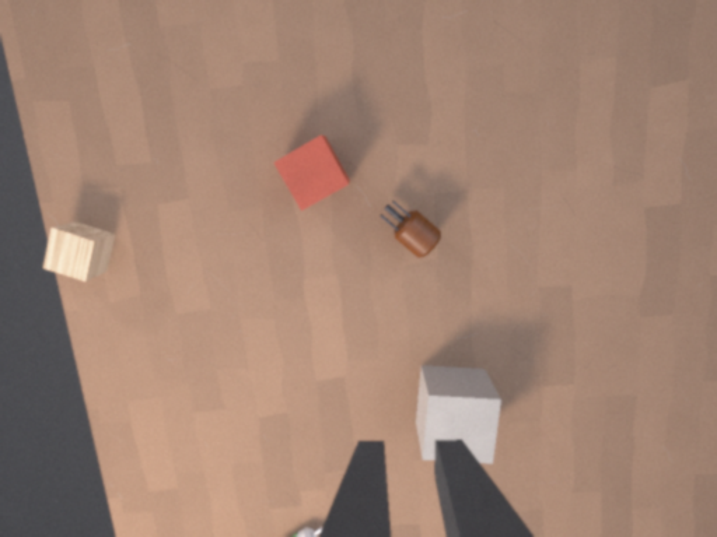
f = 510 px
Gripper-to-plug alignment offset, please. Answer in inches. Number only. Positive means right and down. [0.9, -0.2]
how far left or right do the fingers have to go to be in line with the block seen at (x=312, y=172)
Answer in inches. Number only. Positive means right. -1.7
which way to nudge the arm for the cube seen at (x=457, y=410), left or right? right
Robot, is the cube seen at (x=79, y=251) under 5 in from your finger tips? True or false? false
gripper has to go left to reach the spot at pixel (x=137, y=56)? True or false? true
